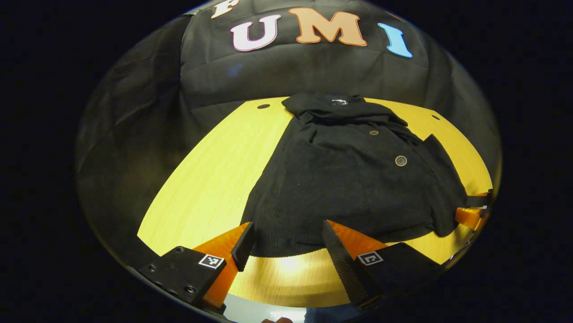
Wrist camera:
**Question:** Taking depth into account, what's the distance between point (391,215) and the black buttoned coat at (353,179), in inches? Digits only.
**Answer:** 2.9

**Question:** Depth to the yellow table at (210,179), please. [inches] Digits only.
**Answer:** 8.7

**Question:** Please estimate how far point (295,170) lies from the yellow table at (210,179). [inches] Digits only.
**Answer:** 5.8

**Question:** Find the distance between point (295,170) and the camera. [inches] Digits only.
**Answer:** 7.9

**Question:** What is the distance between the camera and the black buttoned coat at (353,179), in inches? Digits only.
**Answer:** 6.7

